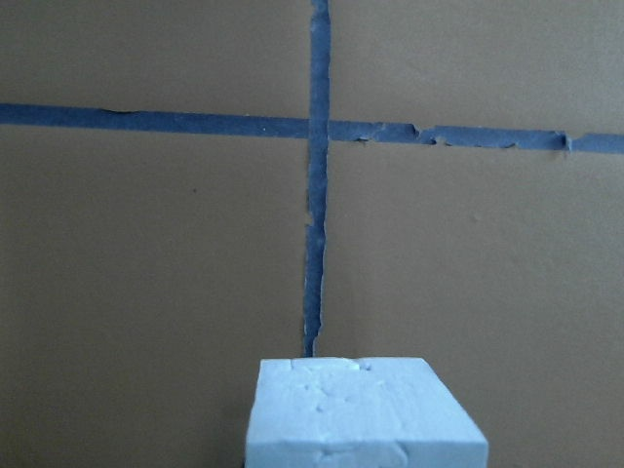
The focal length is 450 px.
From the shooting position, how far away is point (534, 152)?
22.6 centimetres

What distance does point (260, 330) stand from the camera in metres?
0.215

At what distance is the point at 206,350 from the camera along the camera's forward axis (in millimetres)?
213

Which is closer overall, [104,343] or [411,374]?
[411,374]

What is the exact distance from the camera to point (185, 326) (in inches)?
8.39

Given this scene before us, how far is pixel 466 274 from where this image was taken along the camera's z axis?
22.2 centimetres

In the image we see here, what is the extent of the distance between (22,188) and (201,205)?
83 mm

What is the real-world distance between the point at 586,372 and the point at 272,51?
22.3 cm

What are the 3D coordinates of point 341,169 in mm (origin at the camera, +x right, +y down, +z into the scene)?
(14, -31, 220)

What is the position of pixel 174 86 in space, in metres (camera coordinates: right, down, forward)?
(-0.067, -0.070, 0.216)

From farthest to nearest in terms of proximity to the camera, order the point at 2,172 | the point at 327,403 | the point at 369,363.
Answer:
1. the point at 2,172
2. the point at 369,363
3. the point at 327,403

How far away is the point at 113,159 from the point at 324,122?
0.102 metres

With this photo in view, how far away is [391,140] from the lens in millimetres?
222

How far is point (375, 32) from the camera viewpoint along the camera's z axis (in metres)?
0.223

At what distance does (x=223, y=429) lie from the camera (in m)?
0.213

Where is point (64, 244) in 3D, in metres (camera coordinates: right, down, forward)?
(-0.116, 0.005, 0.211)

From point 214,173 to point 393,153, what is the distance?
8.7 centimetres

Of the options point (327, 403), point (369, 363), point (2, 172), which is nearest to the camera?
point (327, 403)

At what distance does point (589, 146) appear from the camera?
22.8cm

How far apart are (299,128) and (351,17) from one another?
61 millimetres

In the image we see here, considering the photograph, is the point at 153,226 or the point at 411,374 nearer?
the point at 411,374

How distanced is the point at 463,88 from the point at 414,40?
0.034 meters

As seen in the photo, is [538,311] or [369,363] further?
[538,311]
